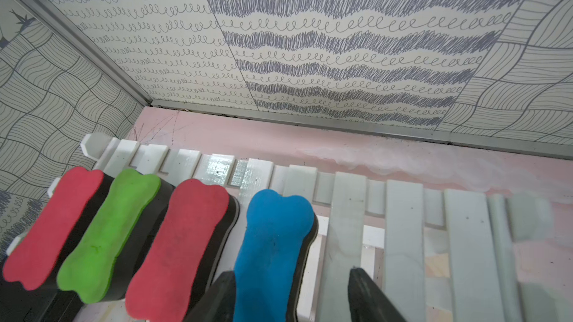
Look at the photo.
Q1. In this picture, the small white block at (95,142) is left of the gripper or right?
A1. Left.

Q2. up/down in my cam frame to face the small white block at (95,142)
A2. Up.

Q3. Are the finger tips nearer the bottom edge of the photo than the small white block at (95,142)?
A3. Yep.

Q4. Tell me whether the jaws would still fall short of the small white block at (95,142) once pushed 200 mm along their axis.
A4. Nope.

